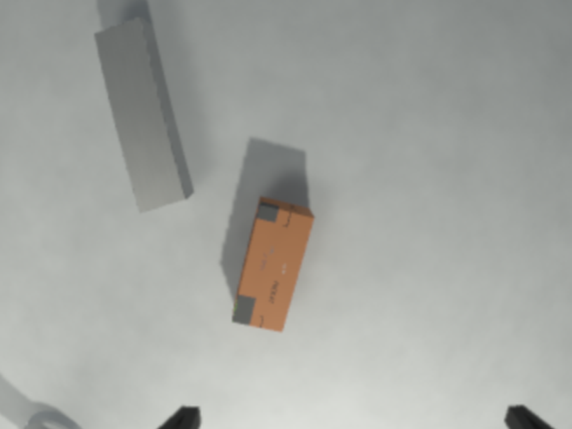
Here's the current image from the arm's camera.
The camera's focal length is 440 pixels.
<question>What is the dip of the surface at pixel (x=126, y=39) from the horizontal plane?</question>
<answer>0°</answer>
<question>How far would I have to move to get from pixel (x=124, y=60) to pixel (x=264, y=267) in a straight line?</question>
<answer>21.1 centimetres</answer>
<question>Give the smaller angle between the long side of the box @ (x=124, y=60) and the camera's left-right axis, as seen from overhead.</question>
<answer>77°</answer>
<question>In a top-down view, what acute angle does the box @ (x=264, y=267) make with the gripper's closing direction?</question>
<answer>76°</answer>
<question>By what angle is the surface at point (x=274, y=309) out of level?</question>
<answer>0°</answer>
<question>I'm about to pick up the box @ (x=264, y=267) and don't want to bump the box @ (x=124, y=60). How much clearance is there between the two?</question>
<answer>5.9 centimetres</answer>
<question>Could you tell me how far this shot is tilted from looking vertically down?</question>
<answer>12°</answer>
